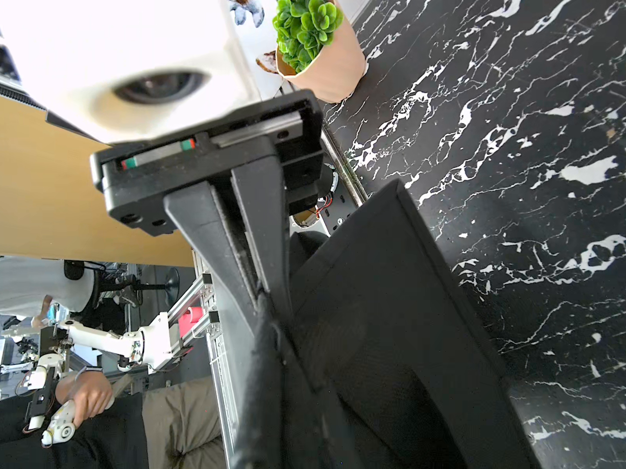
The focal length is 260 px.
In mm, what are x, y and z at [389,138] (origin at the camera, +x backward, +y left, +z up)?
(-456, -129, 153)

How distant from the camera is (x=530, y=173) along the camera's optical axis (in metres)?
0.324

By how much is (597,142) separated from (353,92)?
0.363 metres

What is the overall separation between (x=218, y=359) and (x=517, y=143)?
750mm

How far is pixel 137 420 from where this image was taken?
741mm

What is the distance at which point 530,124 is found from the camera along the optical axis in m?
0.332

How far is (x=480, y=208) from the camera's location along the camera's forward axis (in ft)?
1.162

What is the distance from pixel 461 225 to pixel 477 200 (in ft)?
0.119

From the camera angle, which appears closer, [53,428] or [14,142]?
[53,428]

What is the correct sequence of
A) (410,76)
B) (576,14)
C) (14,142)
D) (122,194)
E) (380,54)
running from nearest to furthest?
(122,194) → (576,14) → (410,76) → (380,54) → (14,142)

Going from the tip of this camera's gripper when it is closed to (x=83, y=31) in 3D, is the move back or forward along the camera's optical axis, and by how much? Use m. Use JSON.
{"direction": "back", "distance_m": 0.047}

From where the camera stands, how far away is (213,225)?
98mm

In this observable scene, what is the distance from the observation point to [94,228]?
0.962 meters

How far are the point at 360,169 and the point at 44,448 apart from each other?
3.195ft

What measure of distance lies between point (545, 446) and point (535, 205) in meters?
0.246

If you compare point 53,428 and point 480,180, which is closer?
point 480,180

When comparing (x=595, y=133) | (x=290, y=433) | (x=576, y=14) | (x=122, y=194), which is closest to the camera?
(x=290, y=433)

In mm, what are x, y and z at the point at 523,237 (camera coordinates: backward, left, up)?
(-321, -251, -3)

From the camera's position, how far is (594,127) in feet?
0.966

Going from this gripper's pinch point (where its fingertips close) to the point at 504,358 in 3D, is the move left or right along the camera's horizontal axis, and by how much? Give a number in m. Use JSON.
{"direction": "right", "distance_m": 0.229}

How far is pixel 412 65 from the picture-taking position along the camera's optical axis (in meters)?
0.447

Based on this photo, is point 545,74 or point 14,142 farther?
point 14,142

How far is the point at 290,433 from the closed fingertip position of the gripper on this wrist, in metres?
0.031

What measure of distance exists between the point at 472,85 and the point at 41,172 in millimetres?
1057

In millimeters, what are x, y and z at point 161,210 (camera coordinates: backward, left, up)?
(-106, 62, 9)

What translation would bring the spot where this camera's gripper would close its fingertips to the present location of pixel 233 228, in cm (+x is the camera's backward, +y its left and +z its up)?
(-0.9, 3.0, 5.4)

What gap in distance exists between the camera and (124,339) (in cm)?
81.3
